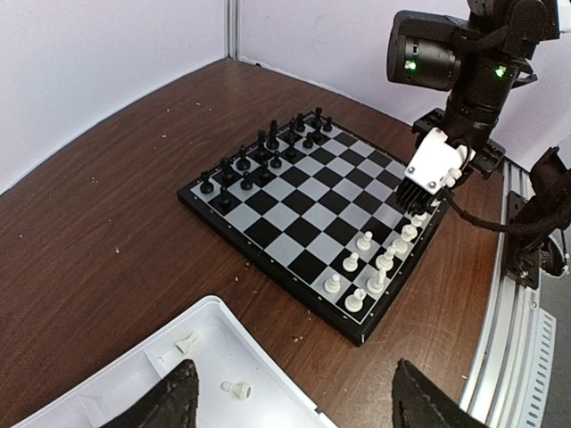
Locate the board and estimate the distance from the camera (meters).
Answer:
(294, 201), 0.368 meters

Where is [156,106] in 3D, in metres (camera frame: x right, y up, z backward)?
(-0.267, 0.227, -0.516)

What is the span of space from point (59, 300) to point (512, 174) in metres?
0.773

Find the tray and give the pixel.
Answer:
(108, 402)

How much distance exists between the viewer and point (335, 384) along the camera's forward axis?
25.3 cm

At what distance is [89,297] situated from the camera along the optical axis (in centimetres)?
27.6

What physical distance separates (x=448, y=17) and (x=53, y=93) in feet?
1.951

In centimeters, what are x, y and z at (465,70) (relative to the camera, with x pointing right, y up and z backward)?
(15.6, 13.8, -21.9)

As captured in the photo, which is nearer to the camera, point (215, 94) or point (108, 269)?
point (108, 269)

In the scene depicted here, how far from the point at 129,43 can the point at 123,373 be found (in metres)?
0.579

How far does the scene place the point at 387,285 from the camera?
30.5 cm

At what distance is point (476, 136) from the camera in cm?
25.7

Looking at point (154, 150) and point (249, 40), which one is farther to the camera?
point (249, 40)

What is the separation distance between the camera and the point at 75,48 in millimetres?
373

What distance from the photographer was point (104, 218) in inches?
13.54

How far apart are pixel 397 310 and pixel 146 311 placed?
0.267 m

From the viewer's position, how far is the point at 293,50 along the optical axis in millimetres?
646

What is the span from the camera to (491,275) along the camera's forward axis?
34.2 cm

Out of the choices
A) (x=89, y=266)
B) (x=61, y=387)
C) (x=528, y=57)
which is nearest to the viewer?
(x=528, y=57)
